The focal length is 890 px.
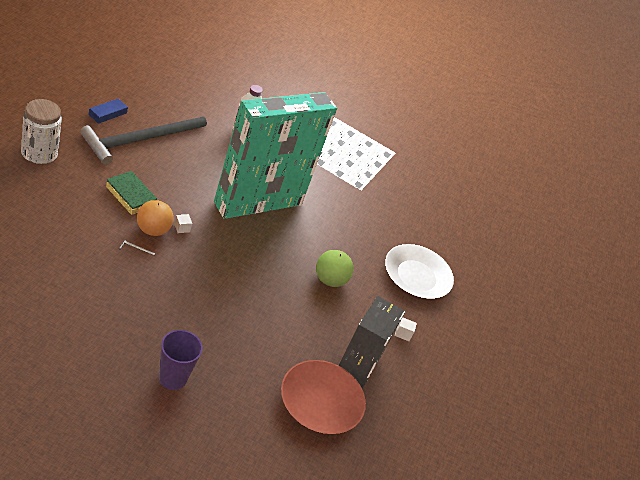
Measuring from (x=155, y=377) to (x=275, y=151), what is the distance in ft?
1.839

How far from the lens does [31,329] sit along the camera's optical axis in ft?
5.461

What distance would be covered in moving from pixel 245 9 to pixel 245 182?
0.908 meters

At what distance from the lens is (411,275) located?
6.734ft

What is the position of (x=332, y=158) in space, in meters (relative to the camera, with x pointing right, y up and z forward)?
(0.032, 0.209, 2.280)

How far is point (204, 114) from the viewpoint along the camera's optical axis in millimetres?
2259

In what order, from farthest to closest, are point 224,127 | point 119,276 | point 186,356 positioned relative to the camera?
point 224,127 → point 119,276 → point 186,356

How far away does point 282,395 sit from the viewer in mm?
1679

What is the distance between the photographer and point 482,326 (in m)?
2.007

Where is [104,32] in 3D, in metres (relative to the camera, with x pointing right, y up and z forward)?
(-0.577, 0.555, 2.384)

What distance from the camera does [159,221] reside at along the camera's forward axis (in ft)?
6.139

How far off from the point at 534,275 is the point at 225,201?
2.561 feet

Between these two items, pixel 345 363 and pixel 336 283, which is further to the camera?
pixel 336 283

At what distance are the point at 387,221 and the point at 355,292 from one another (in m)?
0.270

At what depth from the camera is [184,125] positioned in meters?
2.171

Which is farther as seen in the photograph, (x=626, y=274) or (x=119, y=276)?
(x=626, y=274)

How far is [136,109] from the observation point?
2.197m
